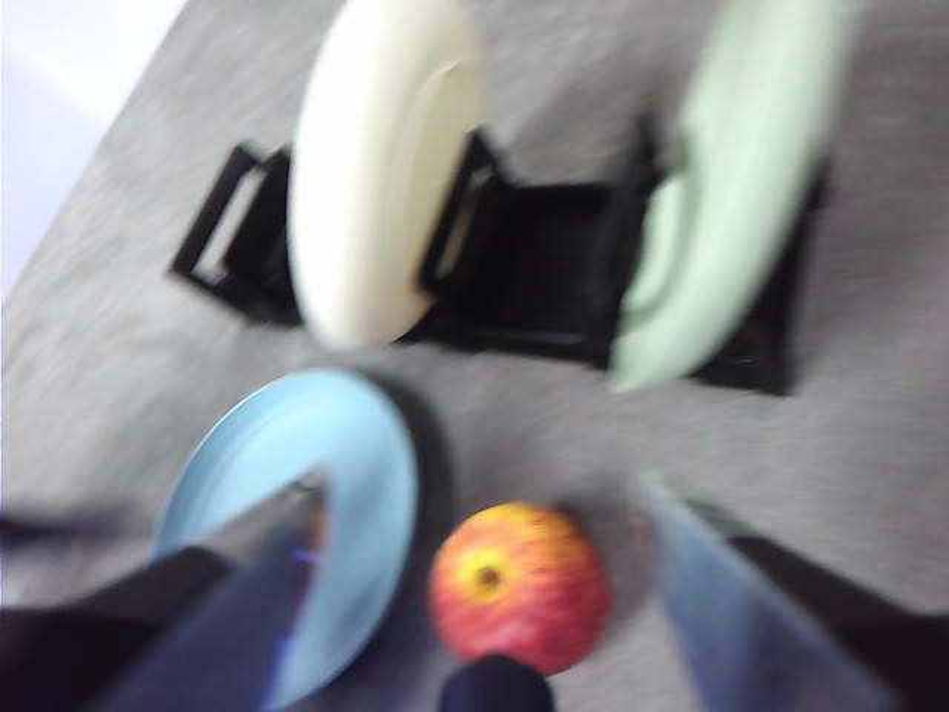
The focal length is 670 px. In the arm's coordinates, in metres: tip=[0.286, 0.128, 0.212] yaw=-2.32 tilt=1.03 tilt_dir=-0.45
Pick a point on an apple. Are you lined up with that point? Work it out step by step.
Apple: pixel (519, 582)
Spot straight below the gripper: (688, 654)
Gap right in the picture ≈ -0.050 m
Gap up in the picture ≈ 0.019 m
Picture right, in the arm's axes = (cos(yaw), sin(yaw)) = (cos(-2.32), sin(-2.32)) = (-0.681, -0.732)
Picture up, in the arm's axes = (-sin(yaw), cos(yaw)) = (0.732, -0.681)
Move = gap right × picture right + gap up × picture up = -0.050 × (-0.681, -0.732) + 0.019 × (0.732, -0.681) = (0.048, 0.024) m
Goal = tip + move = (0.286, 0.128) + (0.048, 0.024) = (0.334, 0.152) m
Length of the move = √(0.048² + 0.024²) = 0.054 m
Lined up (within 0.02 m)? 0.054 ≥ 0.02, so no
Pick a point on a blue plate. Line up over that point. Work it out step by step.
Blue plate: pixel (312, 419)
Spot straight below the gripper: (688, 654)
Gap right in the picture ≈ -0.219 m
Gap up in the picture ≈ 0.158 m
Picture right, in the arm's axes = (cos(yaw), sin(yaw)) = (cos(-2.32), sin(-2.32)) = (-0.681, -0.732)
Picture up, in the arm's axes = (-sin(yaw), cos(yaw)) = (0.732, -0.681)
Move = gap right × picture right + gap up × picture up = -0.219 × (-0.681, -0.732) + 0.158 × (0.732, -0.681) = (0.265, 0.053) m
Goal = tip + move = (0.286, 0.128) + (0.265, 0.053) = (0.551, 0.181) m
Length of the move = √(0.265² + 0.053²) = 0.270 m
Lined up before moving (within 0.02 m)? 0.270 ≥ 0.02, so no
